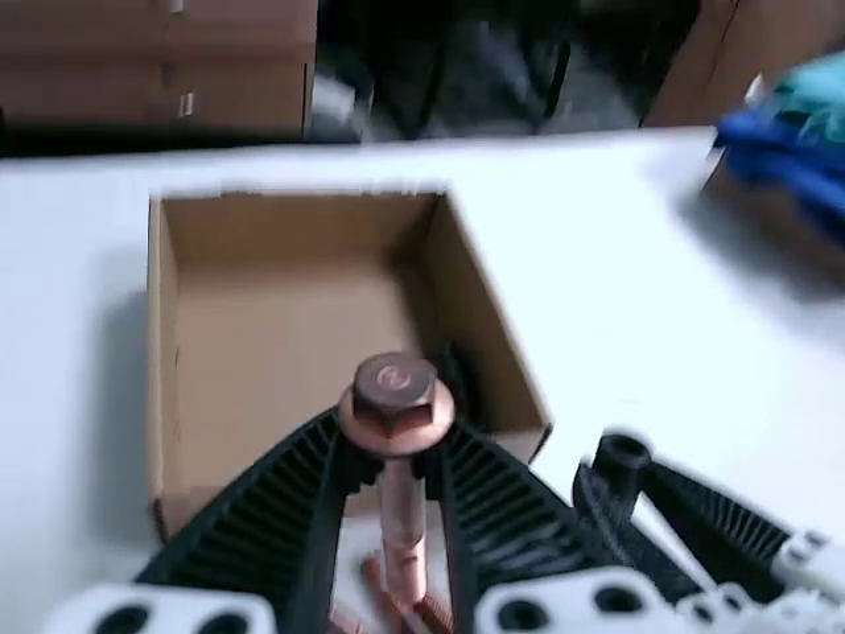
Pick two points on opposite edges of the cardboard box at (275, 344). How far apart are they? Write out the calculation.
Physical size ≈ 14.5 cm
Edge pixels: (150, 371), (495, 298)
Size in the image = √((495 - 150)² + (371 - 298)²) = 353 px
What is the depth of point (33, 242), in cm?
29.6
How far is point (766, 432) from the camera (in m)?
0.326
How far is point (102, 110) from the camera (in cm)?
86.5
